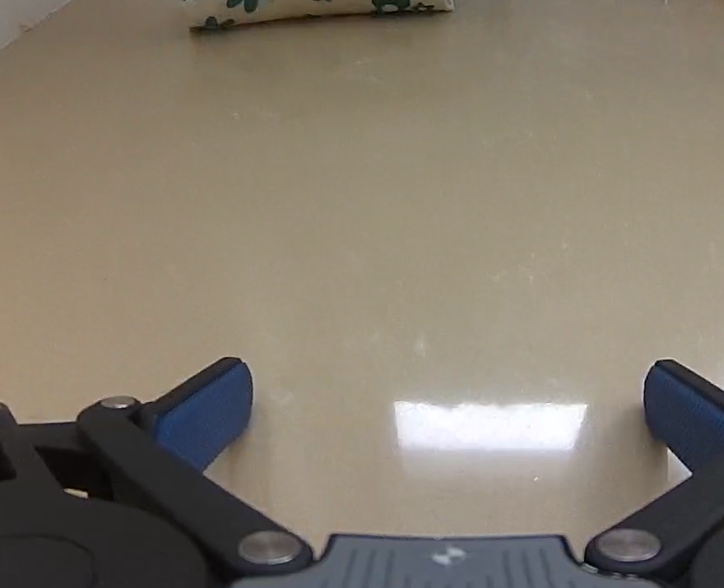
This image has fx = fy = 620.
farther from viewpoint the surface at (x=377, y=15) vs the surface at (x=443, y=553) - The surface at (x=377, y=15).
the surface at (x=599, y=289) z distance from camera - 0.18 m.
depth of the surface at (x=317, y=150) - 0.26 m.
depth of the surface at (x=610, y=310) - 0.18 m.
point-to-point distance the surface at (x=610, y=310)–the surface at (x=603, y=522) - 0.07 m.
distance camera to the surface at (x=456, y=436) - 0.15 m.
